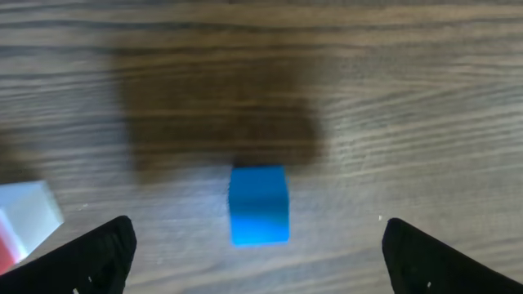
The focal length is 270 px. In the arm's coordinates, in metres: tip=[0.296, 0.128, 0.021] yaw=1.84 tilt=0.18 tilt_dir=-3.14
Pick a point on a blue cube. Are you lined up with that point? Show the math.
Blue cube: pixel (259, 203)
Where the gripper would land: (259, 211)
Error right in the picture ≈ 0.000 m
Error up in the picture ≈ 0.003 m
Picture right, in the arm's axes = (cos(yaw), sin(yaw)) = (cos(1.84), sin(1.84)) = (-0.266, 0.964)
Picture up, in the arm's axes = (-sin(yaw), cos(yaw)) = (-0.964, -0.266)
Move = error right × picture right + error up × picture up = 0.000 × (-0.266, 0.964) + 0.003 × (-0.964, -0.266) = (-0.003, -0.001) m
Goal = tip + move = (0.296, 0.128) + (-0.003, -0.001) = (0.293, 0.127) m
Length of the move = √((-0.003)² + (-0.001)²) = 0.003 m
Lined up (within 0.02 m)? 0.003 < 0.02, so yes
